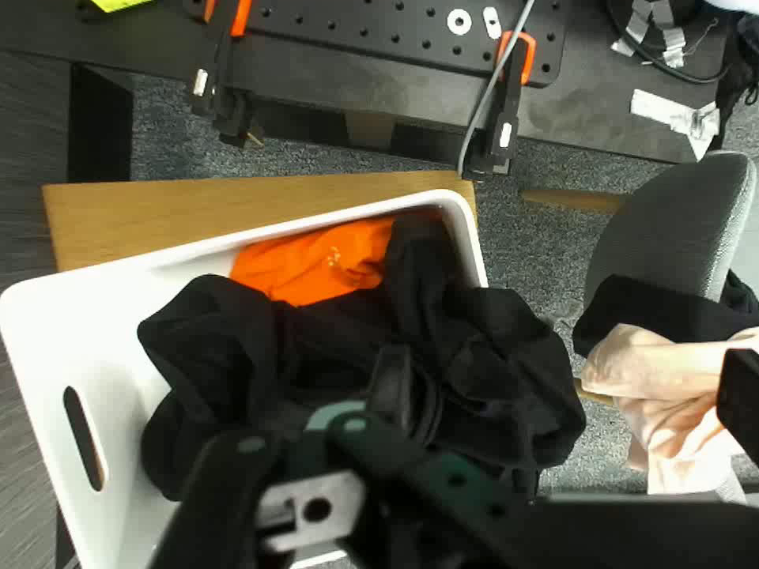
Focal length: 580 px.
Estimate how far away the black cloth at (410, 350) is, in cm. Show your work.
Actual span ≈ 37.8 cm
Opposite edges: (155, 364), (562, 342)
Apparent span = √((562 − 155)² + (364 − 342)²) = 408 px
Depth = focal length × actual span ÷ apparent span = 580 × 37.8 ÷ 408 = 53.7 cm
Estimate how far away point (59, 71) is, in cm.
92.1
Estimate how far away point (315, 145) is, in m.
1.260
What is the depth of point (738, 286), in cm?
62.2
